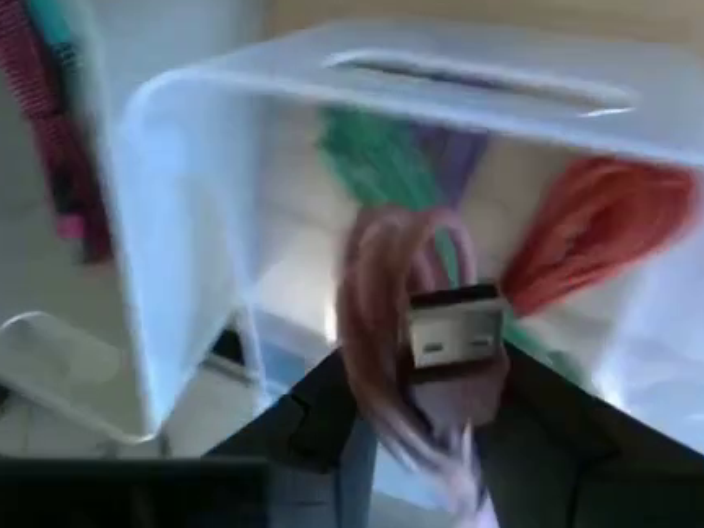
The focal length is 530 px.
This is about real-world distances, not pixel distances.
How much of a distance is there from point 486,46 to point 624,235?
0.067 metres

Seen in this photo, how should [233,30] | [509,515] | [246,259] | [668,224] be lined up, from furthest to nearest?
[246,259] → [233,30] → [668,224] → [509,515]

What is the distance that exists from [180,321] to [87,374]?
3.45 inches

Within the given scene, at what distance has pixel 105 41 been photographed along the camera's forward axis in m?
0.109

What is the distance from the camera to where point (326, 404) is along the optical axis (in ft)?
0.228

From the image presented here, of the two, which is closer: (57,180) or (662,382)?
(662,382)

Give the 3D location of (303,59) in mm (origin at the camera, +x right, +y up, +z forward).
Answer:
(-10, 44, 115)

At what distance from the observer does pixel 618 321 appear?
0.191 meters

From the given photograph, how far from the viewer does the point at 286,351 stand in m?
0.282

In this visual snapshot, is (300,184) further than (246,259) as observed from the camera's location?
No

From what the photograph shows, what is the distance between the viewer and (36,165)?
0.261 meters

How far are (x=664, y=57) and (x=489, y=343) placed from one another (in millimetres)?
108

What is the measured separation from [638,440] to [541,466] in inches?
0.59

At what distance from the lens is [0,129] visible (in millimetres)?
245

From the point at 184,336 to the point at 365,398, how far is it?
0.468 feet

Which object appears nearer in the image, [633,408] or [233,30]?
[233,30]

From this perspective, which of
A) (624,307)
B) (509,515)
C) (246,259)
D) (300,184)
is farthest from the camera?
(246,259)

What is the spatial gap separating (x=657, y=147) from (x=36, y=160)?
0.885 ft

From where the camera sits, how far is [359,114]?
0.170 m

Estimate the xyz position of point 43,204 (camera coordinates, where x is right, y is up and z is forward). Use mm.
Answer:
(-156, 30, 276)

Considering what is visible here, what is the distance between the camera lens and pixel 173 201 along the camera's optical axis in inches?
6.06

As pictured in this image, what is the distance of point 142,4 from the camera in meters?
0.120

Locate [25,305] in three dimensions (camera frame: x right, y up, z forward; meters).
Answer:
(-0.156, -0.020, 0.262)
